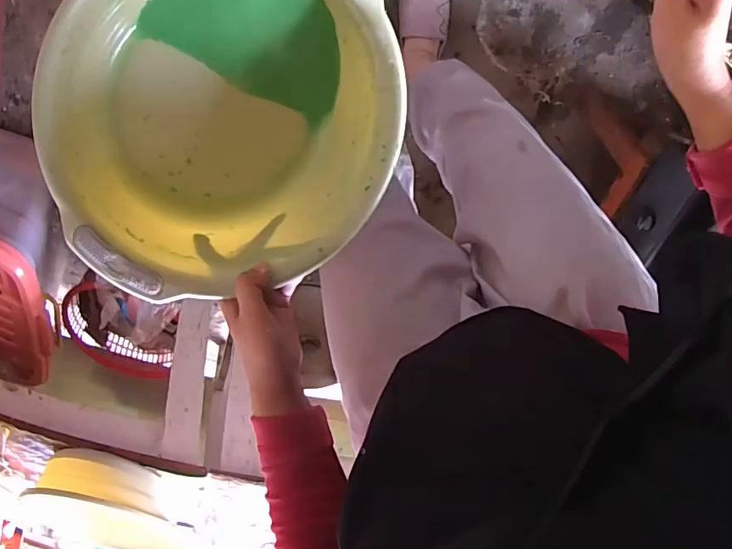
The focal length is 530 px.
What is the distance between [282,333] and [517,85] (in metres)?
0.863

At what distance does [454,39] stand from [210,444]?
952mm

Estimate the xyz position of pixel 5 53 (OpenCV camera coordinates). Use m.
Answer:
(-0.806, -0.422, 0.865)

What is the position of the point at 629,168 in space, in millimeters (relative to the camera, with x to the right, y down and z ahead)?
(493, -186, 878)

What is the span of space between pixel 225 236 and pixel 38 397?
53.2cm

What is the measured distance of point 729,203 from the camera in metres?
0.300

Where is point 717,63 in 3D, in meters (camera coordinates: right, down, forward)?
(0.222, -0.125, 0.256)

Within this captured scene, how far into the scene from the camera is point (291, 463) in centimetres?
41.4

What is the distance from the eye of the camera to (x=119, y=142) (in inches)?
17.82

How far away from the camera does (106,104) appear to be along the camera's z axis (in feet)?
1.413

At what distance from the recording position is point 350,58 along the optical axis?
0.453 meters

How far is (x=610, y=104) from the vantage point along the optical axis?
1.021 m

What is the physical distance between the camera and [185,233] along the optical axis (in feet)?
1.526

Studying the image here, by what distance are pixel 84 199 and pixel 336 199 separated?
0.223 meters

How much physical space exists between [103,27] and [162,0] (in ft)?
0.230

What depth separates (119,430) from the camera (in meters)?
0.758

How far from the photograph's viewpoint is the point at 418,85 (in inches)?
35.35
